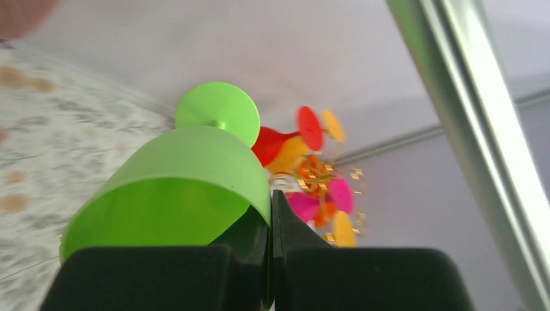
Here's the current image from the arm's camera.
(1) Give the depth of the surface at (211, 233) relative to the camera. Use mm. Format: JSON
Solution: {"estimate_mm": 157}
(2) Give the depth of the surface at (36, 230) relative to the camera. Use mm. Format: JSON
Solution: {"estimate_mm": 407}
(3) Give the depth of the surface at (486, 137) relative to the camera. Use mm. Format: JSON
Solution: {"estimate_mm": 92}
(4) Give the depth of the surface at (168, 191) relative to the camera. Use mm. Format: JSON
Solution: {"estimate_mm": 158}
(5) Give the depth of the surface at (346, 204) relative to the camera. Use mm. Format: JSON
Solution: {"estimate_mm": 503}
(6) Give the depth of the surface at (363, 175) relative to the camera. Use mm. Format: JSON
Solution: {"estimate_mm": 1021}
